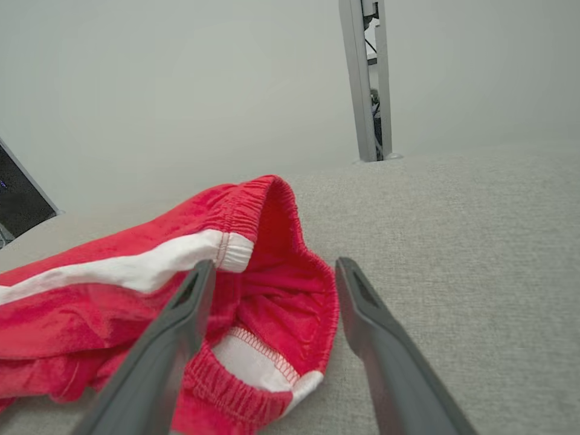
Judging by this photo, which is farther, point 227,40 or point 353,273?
point 227,40

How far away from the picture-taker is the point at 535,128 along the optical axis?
51.0 centimetres

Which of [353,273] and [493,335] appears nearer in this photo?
[353,273]

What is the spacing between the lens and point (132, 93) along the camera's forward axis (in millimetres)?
600

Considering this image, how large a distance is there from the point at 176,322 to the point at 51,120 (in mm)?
864

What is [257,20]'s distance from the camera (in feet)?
1.588

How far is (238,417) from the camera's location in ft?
0.390

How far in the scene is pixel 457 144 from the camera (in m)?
0.556

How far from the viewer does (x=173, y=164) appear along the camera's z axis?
700 millimetres

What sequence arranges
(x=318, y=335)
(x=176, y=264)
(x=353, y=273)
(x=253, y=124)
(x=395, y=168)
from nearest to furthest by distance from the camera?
(x=353, y=273) < (x=176, y=264) < (x=318, y=335) < (x=395, y=168) < (x=253, y=124)

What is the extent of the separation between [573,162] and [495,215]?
111 mm

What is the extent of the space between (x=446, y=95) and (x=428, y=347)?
0.486 m

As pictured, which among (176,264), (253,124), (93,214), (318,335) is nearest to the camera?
(176,264)

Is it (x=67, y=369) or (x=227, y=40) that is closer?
(x=67, y=369)

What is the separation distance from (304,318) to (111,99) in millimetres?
672

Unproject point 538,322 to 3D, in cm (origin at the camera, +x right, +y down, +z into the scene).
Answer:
(12.2, 5.2, 15.1)

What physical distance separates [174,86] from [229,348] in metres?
0.563

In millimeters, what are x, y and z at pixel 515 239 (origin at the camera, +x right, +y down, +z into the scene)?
(144, 14, 197)

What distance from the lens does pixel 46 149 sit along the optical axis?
74.4 cm

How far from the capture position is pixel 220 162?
672 mm

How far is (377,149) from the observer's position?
606 mm

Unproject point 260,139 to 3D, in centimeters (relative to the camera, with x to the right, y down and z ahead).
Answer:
(-6.3, -16.4, 61.9)
